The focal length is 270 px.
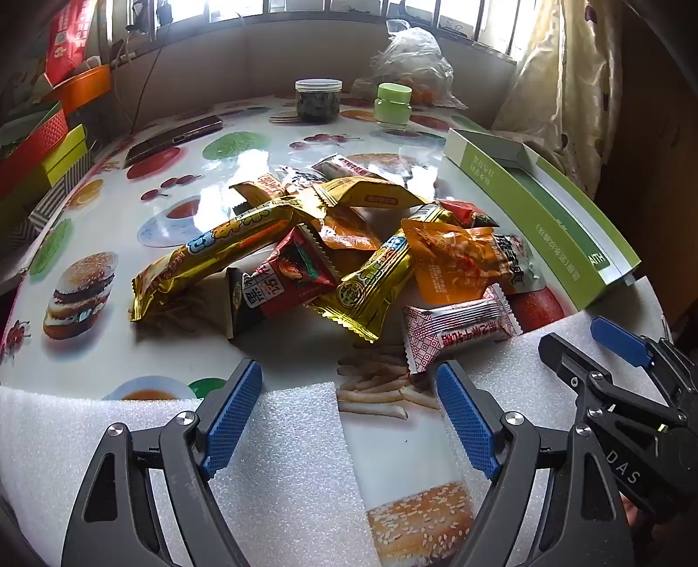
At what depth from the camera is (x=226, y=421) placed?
75mm

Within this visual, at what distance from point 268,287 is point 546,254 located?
221 mm

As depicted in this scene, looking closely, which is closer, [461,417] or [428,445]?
[461,417]

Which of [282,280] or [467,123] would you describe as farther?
[467,123]

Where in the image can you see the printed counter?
[87,340]

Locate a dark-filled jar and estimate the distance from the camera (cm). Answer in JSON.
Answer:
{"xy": [317, 100], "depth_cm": 31.6}

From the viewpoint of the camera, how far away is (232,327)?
0.129 meters

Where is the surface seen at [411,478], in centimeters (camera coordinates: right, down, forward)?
(2.8, 8.1, 9.5)

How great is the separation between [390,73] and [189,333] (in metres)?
0.580

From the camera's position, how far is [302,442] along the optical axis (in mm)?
98

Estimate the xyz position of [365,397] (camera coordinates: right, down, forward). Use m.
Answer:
(0.009, 0.048, 0.118)

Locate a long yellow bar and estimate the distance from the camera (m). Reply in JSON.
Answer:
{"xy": [217, 252], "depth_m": 0.135}

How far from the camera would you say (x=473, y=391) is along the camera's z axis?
0.085m

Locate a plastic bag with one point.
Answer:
(410, 61)

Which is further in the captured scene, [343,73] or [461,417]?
[343,73]

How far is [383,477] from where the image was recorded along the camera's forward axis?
95 mm

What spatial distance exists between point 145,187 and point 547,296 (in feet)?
1.305

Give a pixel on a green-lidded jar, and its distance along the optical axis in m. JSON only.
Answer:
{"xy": [392, 105], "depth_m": 0.309}

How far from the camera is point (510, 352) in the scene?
12.8cm

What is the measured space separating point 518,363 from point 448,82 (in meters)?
0.553

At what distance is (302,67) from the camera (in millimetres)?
453

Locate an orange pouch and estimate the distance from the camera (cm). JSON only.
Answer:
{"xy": [453, 261], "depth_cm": 14.9}

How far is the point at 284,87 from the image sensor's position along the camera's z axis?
0.478m
